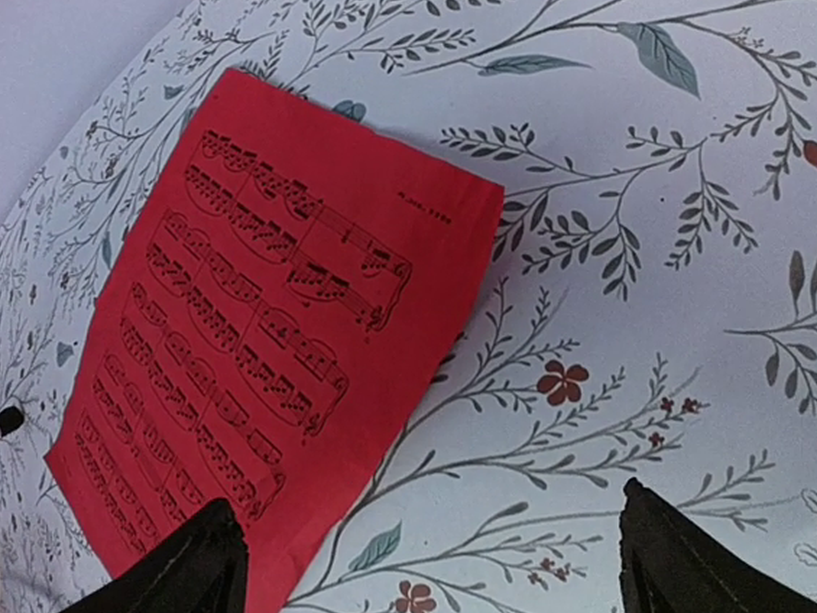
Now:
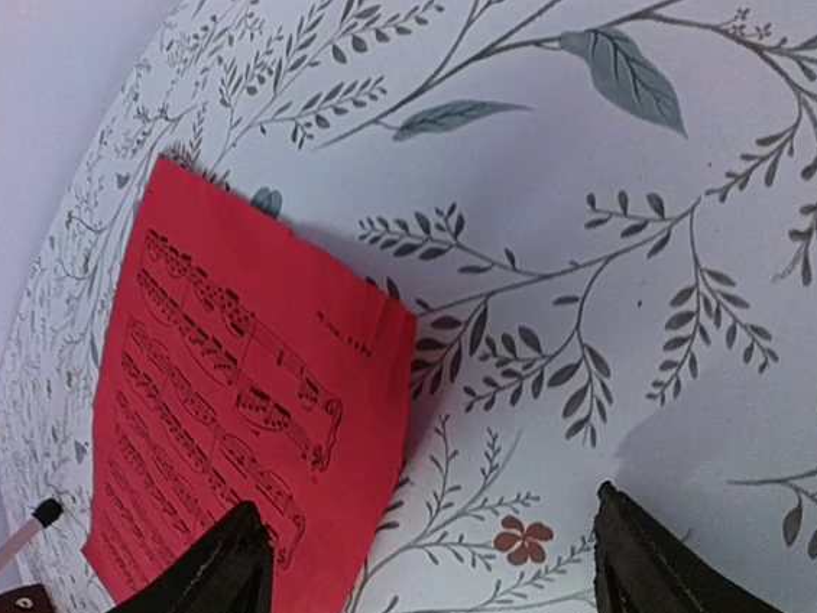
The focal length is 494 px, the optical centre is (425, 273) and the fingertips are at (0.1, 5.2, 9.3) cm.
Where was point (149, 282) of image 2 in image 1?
[199, 177]
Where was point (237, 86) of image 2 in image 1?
[324, 20]
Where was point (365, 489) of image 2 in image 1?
[422, 344]
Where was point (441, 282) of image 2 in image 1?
[511, 177]
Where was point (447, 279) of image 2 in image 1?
[516, 175]
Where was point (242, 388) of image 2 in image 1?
[297, 265]
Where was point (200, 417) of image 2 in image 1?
[240, 295]
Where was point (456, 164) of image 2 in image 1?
[530, 96]
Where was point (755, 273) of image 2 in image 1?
[742, 188]
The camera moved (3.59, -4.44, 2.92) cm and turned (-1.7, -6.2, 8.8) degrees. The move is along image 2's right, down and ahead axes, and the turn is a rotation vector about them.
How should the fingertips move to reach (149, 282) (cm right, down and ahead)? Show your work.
Same point in image 1: (199, 177)
Lens distortion: too large to triangulate
Estimated depth ≈ 21.3 cm
Right of the camera ≈ -13.3 cm
Down from the camera ≈ 0.4 cm
From the fingertips = (right, down, depth) - fingertips = (-13.3, 0.4, 21.3) - (0.1, 5.2, 9.3) = (-13.4, -4.8, 12.0) cm
If I closed now, would that point be between the fingertips? no
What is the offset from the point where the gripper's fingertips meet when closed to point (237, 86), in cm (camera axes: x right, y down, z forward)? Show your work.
Same point in image 1: (324, 20)
Lens distortion: large, but it mostly cancels out here
Corrected for the turn = (324, 20) rotated by (1.7, 6.2, -8.8) degrees = (339, 21)
Parallax in x = 339 - 237 = 102 px
Pixels from centre = 339 - 425 = -86 px
Depth = (focal length · move right - pixels from centre · move ahead) / parallax = (494 · 3.59 - (-86) · 2.92) / 102 = (1773.46 - (-251.12)) / 102 = 2024.58 / 102 = 19.8 cm
Right of the camera ≈ -8.3 cm
Down from the camera ≈ -8.3 cm
From the fingertips = (right, down, depth) - fingertips = (-8.3, -8.3, 19.8) - (0.1, 5.2, 9.3) = (-8.4, -13.5, 10.5) cm
If I closed now, would that point be between the fingertips? no
